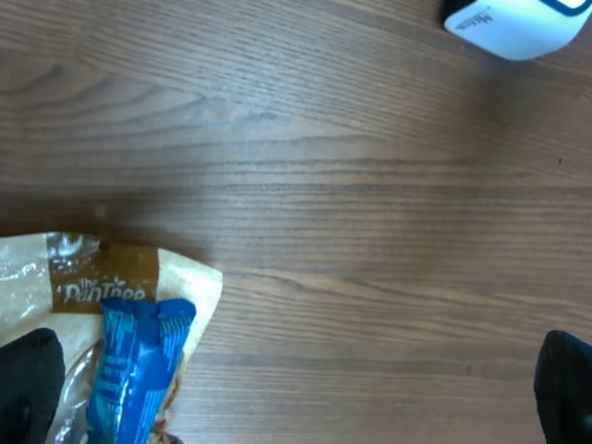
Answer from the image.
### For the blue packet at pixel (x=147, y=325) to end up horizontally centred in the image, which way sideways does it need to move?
right

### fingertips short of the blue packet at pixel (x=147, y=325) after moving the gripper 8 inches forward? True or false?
false

